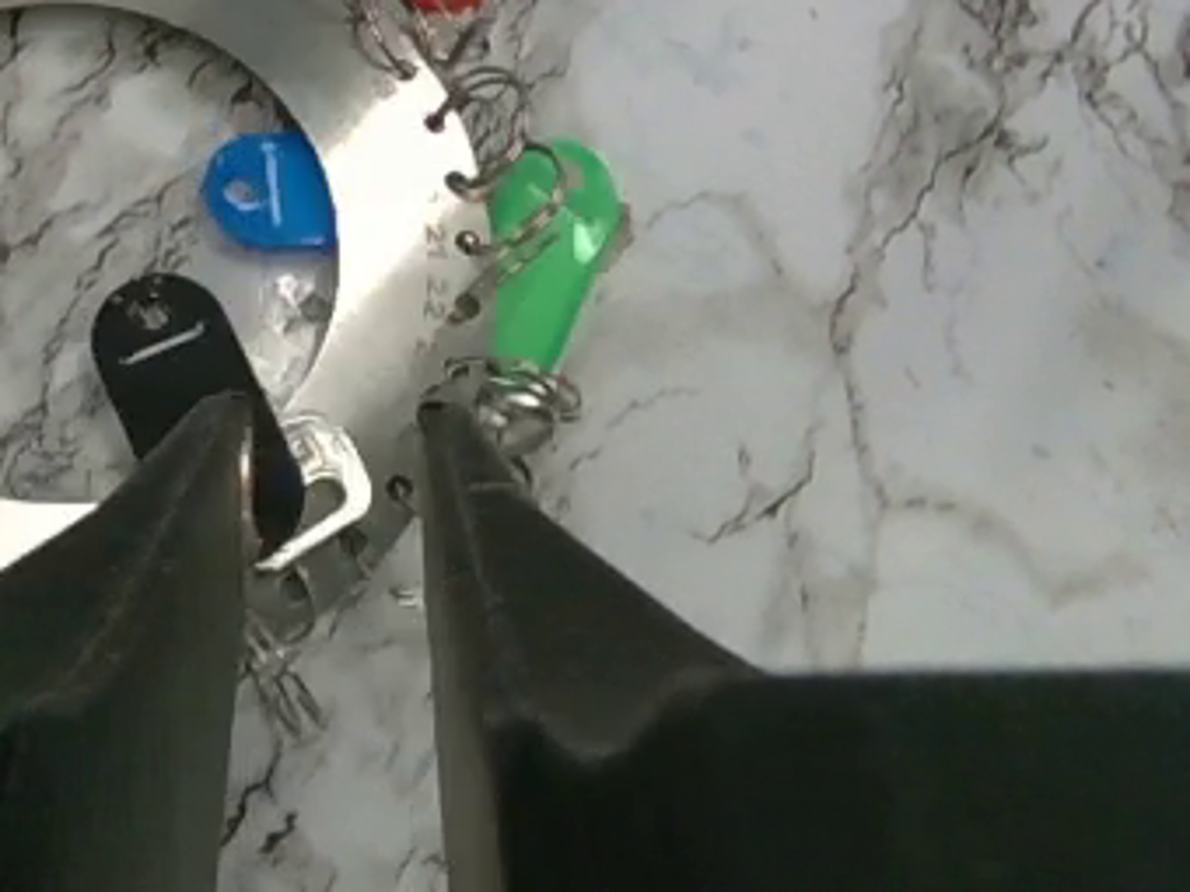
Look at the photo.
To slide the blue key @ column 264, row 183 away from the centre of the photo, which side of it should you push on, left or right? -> right
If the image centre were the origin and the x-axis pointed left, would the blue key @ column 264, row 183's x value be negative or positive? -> positive
